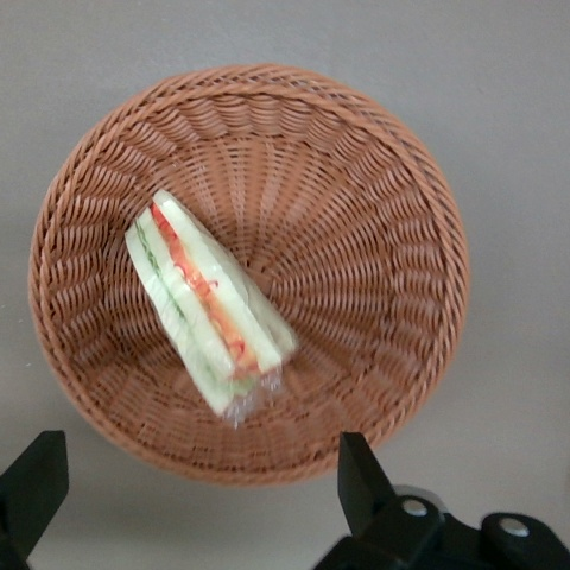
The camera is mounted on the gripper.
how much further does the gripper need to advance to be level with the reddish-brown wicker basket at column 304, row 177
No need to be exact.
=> Around 18 centimeters to go.
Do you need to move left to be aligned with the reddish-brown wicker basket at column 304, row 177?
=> no
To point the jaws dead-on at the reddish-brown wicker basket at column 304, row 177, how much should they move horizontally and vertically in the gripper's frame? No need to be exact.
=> It's 6 centimeters to the right and 10 centimeters up in the gripper's frame.
